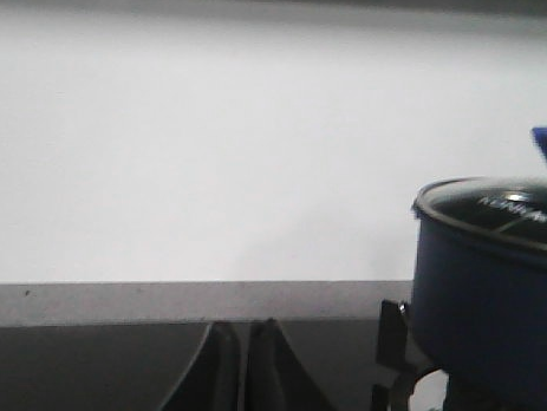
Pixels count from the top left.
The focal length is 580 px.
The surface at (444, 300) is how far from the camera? From the viewpoint of this photo, the surface at (444, 300) is 31.1 centimeters away.
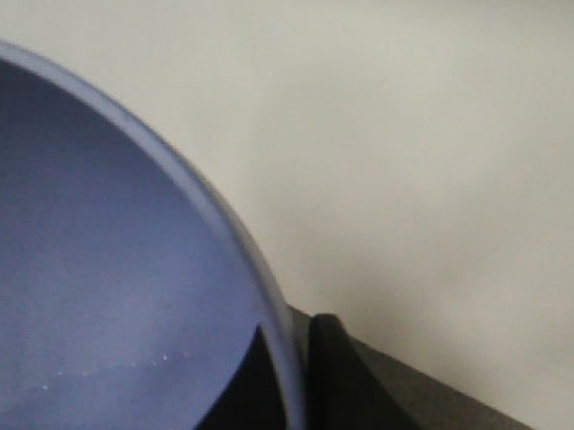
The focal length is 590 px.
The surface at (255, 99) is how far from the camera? From the viewpoint of this photo, the surface at (255, 99) is 37.2 centimeters away.
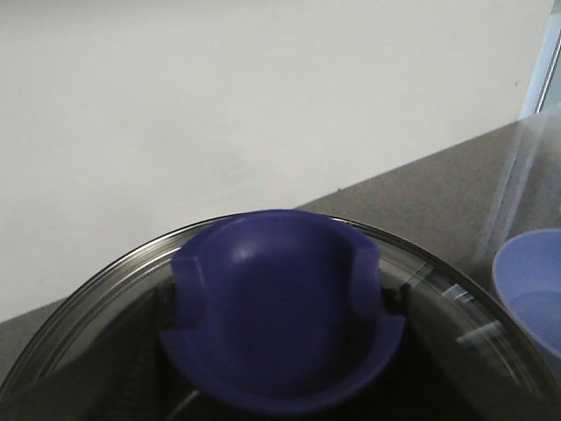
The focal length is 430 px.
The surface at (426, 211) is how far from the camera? From the viewpoint of this photo, the surface at (426, 211) is 49.4 centimeters away.
